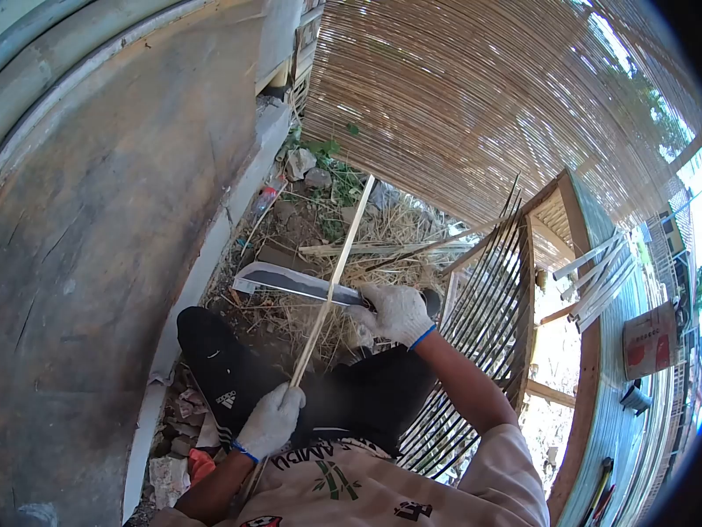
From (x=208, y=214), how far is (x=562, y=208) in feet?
3.95

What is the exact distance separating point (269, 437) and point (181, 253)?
52.6cm

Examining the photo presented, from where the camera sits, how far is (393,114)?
0.99m

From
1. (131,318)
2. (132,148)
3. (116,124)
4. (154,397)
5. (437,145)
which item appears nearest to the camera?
(116,124)

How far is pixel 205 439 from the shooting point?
64.8cm

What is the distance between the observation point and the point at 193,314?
1.739 ft

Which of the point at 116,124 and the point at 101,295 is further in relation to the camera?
the point at 101,295

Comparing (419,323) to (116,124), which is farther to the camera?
(419,323)

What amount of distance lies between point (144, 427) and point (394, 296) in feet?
2.56

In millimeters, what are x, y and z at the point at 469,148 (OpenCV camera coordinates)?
(512, -477, 992)

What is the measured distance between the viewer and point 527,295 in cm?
66.0

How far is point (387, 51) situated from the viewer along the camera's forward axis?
77.3 cm

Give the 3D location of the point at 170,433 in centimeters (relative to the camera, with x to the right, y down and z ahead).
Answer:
(-61.1, 61.2, 64.8)

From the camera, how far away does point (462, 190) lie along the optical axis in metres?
1.22

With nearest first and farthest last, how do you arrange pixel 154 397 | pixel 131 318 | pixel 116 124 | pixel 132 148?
pixel 116 124 → pixel 132 148 → pixel 131 318 → pixel 154 397

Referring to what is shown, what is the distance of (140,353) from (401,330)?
0.59 metres

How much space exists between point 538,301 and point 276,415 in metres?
1.65

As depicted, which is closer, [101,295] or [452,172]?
[101,295]

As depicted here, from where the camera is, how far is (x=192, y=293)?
752 mm

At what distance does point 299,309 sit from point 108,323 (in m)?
0.70

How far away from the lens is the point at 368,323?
1.512ft

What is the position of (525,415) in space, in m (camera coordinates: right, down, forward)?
(1.045, 0.867, 1.136)

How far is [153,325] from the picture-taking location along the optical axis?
1.722ft
